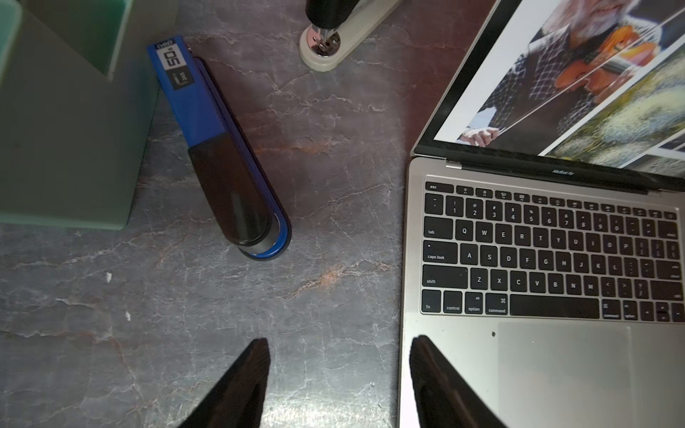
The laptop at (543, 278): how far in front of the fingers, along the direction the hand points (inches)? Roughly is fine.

around 4 inches

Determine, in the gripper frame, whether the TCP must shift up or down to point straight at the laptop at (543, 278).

down

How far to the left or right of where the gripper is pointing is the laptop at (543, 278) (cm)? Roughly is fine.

18 centimetres to the right

